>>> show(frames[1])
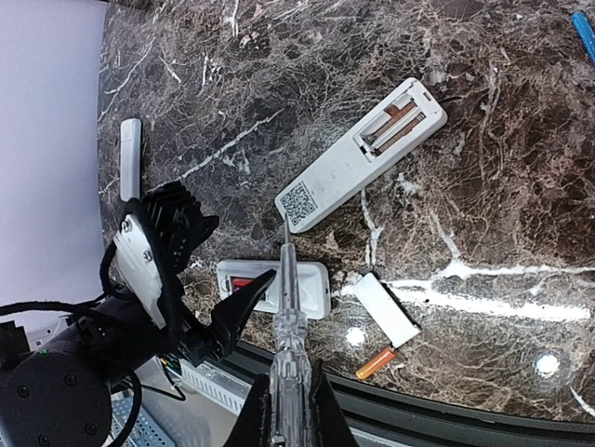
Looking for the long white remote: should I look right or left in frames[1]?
right

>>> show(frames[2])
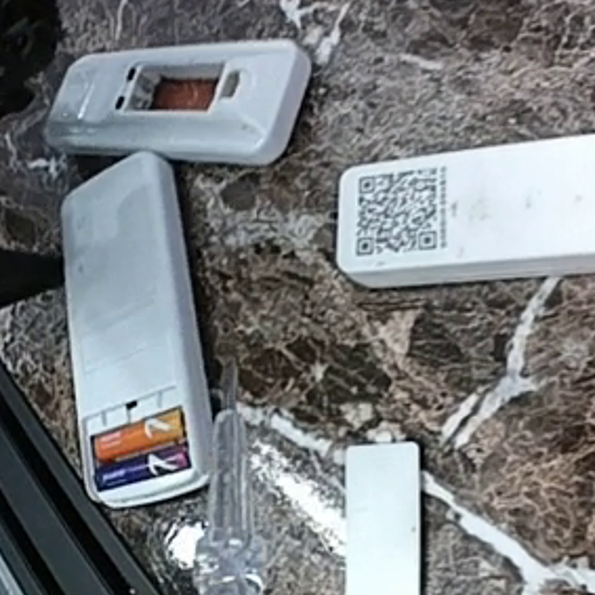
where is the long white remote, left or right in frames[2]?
left

